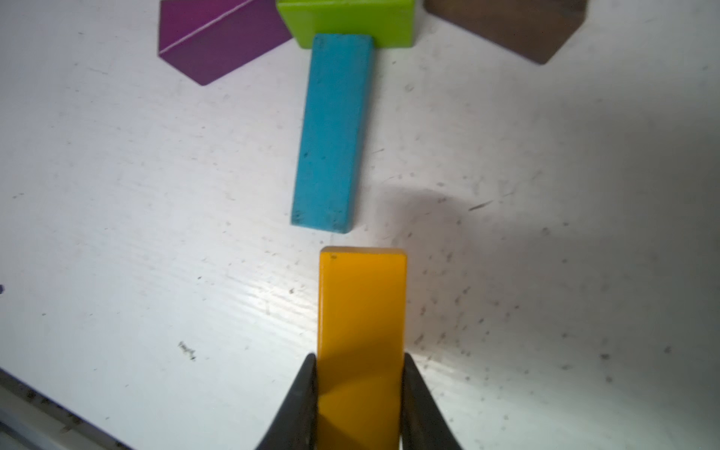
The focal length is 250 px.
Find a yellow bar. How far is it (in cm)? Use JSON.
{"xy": [361, 321], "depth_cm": 8.2}
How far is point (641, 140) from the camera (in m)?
0.115
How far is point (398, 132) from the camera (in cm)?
13.4
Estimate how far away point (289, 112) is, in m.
0.144
